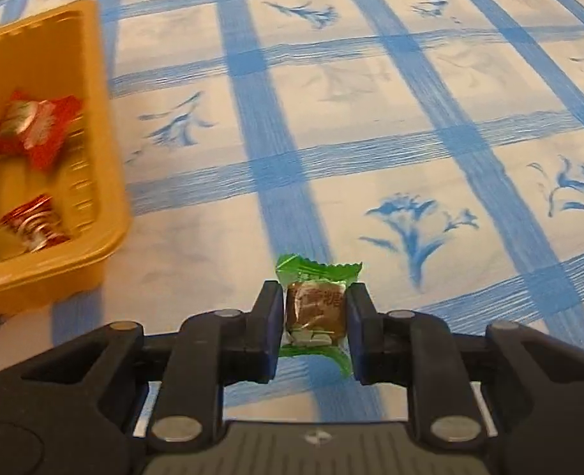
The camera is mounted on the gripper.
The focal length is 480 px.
Give an estimate of the distance between the spot at x=558, y=239 and the spot at x=480, y=324.
A. 10.8 centimetres
B. 7.6 centimetres
B.
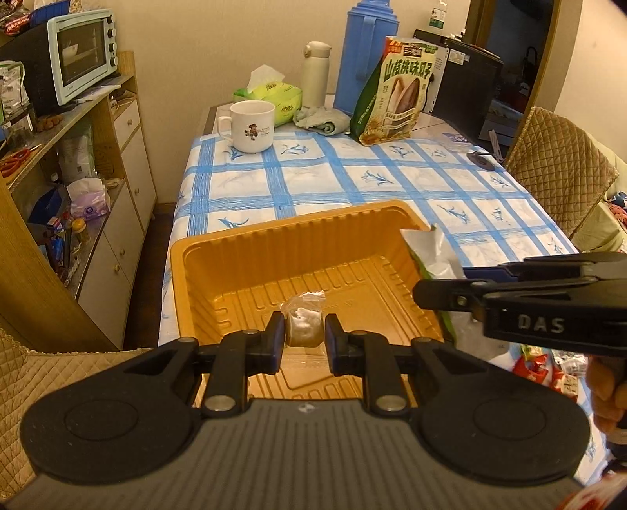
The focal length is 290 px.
Give an estimate of the distance between the spot at x=98, y=201 and the spot at x=441, y=368.
A. 210.5 centimetres
B. 100.6 centimetres
B.
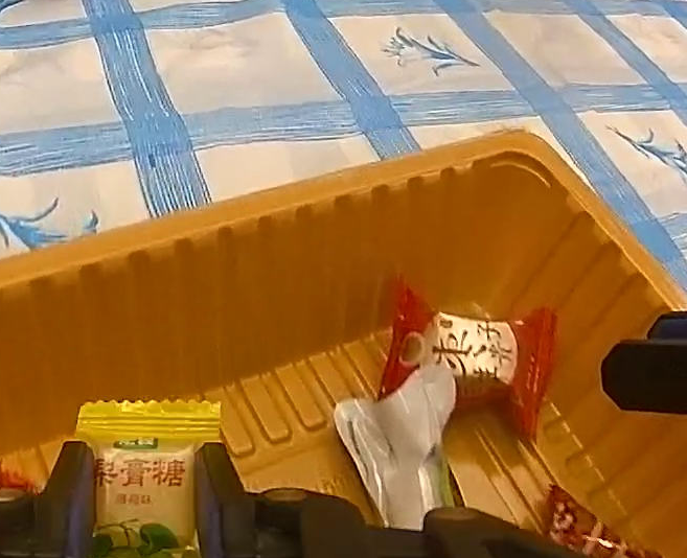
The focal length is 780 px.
Give an estimate of the distance between the spot at x=129, y=518 and the spot at x=272, y=85.
A. 61.2 centimetres
B. 31.4 centimetres
B.
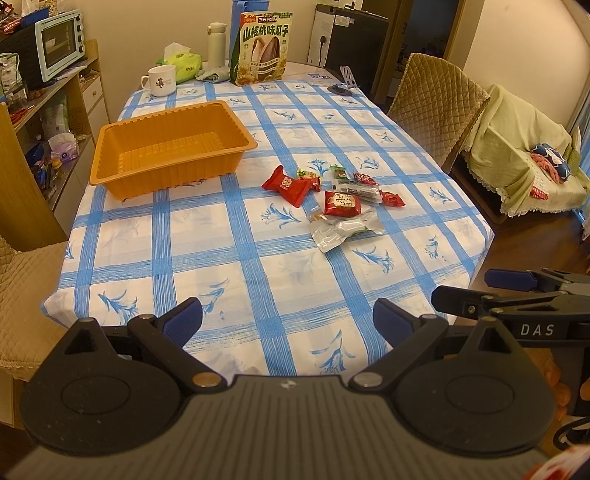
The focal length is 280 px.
Give an estimate of the distance between the spot at x=452, y=41 and the spot at x=122, y=259.
A. 260.1 centimetres
B. 122.8 centimetres
A.
